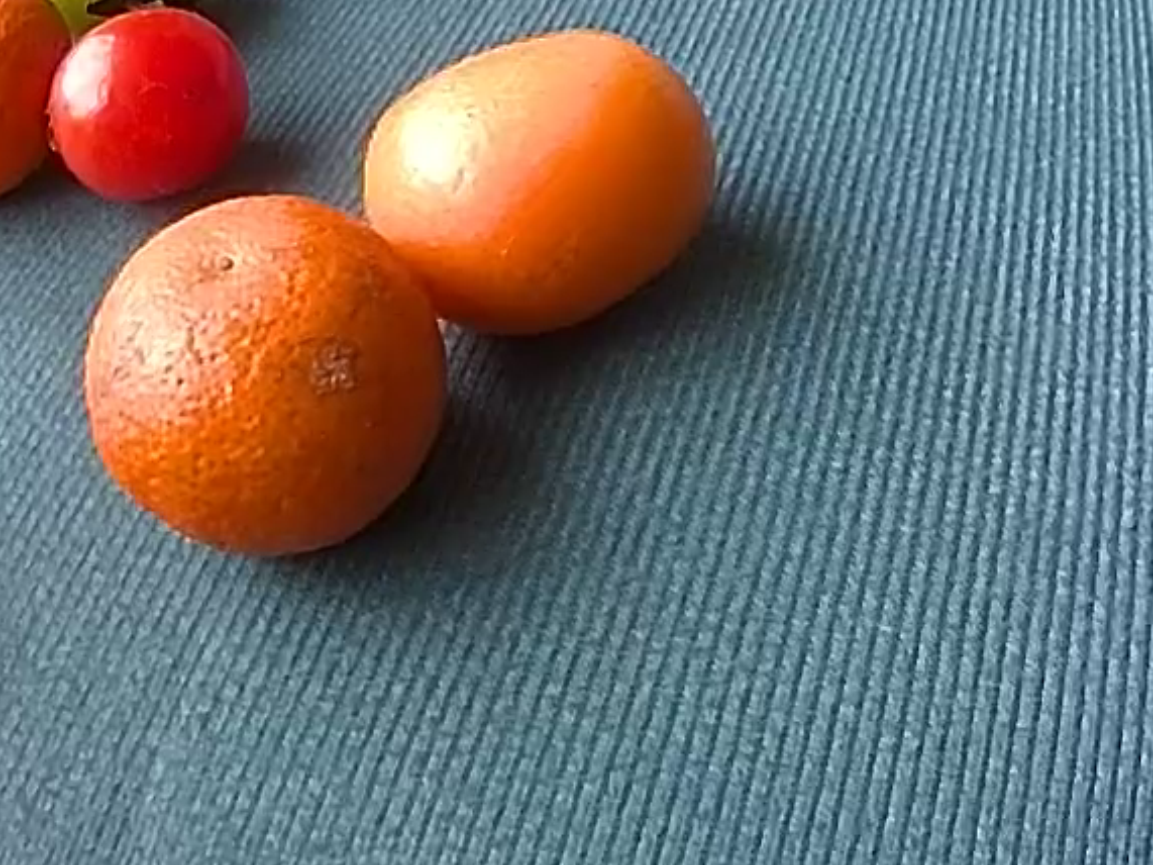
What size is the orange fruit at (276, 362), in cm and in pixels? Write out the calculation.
Physical size ≈ 3.7 cm
Edges: (143, 508), (385, 244)
Size in pixels = √((385 − 143)² + (508 − 244)²) = 358 px
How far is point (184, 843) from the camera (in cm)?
11.8
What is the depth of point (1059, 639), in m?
0.129
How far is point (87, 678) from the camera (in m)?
0.127
